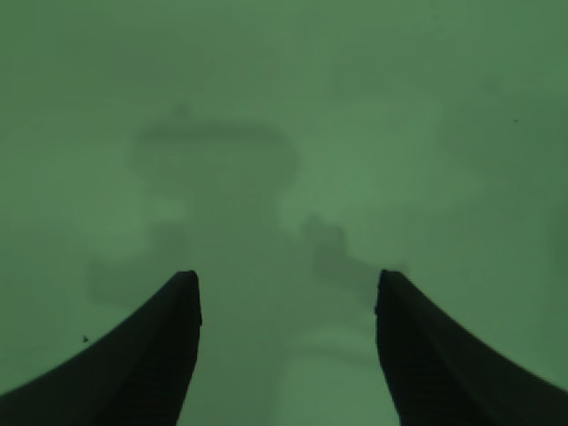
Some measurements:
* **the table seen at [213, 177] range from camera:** 22.3 centimetres
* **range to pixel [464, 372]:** 7.6 centimetres
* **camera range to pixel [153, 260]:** 22.5 centimetres
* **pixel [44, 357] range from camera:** 22.7 centimetres
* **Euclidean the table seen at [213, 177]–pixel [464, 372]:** 16.6 centimetres
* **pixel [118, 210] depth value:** 22.4 centimetres
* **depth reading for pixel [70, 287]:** 22.6 centimetres
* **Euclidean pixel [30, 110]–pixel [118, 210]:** 6.3 centimetres
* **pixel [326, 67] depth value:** 22.0 centimetres
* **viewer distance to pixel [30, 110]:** 22.1 centimetres
